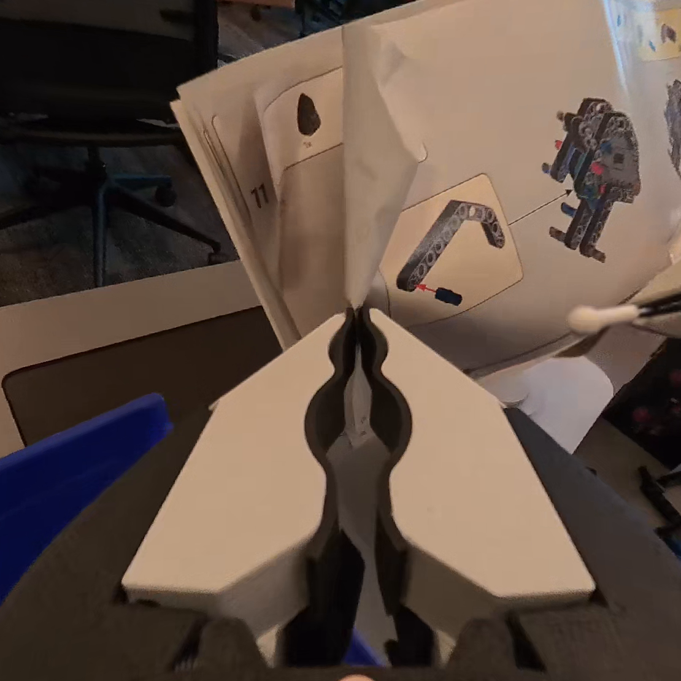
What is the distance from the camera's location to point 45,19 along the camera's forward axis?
38.79 inches

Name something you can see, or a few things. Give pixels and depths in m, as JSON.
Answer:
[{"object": "instruction booklet", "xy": [505, 134], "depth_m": 0.163}]

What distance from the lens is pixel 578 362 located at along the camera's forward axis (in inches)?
18.24

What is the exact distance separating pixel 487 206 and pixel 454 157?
2.0cm

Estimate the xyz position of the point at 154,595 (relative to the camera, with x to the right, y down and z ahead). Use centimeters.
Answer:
(-2.4, 3.3, 6.3)

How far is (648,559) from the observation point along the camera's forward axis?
0.211ft

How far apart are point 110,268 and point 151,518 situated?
1.579m

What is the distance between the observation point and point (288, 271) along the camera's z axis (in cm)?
15.8

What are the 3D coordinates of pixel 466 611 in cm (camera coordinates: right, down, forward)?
(1.7, 3.6, 6.3)

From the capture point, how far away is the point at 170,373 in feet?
1.163

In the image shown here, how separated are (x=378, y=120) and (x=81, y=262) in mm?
1565

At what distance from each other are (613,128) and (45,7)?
1.143 metres

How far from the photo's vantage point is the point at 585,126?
0.587 ft

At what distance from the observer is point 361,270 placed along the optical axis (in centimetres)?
13.5

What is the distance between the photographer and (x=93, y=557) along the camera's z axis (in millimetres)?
68
